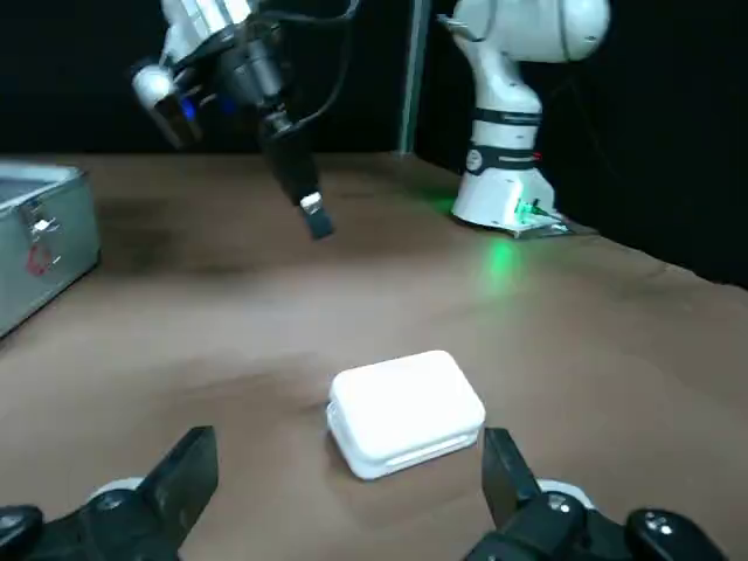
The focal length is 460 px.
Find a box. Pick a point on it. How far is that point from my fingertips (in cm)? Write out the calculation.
Where the fingertips would meet: at (352, 434), depth: about 15.6 cm
Box: at (406, 411), depth: about 32.7 cm
Forward = object depth - fingertip depth = 32.7 - 15.6 = 17.1 cm
Right of the fingertips: about 3.0 cm
Down from the fingertips: about 4.0 cm
Straight-line distance = sqrt(forward^2 + right^2 + down^2) = sqrt(17.1^2 + 3.0^2 + 4.0^2) = 17.8 cm
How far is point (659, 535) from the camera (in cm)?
8.5
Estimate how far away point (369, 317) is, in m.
0.53
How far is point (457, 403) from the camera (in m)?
0.34
